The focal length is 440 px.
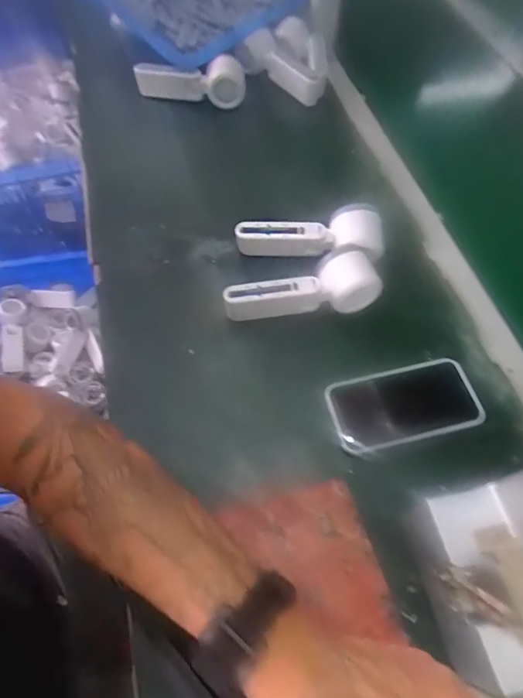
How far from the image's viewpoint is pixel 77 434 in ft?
0.96

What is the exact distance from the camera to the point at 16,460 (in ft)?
0.92

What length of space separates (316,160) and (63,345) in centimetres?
65.1

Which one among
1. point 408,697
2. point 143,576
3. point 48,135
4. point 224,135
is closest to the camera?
point 408,697

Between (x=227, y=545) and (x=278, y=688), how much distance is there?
0.255 ft

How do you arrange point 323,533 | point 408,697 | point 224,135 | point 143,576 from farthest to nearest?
point 224,135 > point 323,533 > point 143,576 > point 408,697

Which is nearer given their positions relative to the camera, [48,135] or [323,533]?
[323,533]

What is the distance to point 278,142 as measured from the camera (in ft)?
2.71

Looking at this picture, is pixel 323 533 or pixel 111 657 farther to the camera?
pixel 111 657

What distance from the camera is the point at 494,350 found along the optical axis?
471mm

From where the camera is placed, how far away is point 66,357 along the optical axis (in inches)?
36.15

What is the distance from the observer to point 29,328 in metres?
0.89

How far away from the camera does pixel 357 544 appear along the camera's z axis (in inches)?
13.75

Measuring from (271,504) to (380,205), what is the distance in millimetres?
387

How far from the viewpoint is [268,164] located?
0.86 meters

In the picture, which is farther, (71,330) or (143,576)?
(71,330)

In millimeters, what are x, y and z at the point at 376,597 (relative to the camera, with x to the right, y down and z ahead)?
(86, 185, 329)

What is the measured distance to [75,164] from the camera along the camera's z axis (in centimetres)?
94.9

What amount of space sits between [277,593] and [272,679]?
4.4 cm

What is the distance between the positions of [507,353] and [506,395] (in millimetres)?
59

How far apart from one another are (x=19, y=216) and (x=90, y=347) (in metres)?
0.40

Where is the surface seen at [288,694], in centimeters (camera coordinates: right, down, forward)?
(1.5, 18.4, 23.5)

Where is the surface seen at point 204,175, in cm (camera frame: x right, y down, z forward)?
(-10.4, -31.9, 81.0)
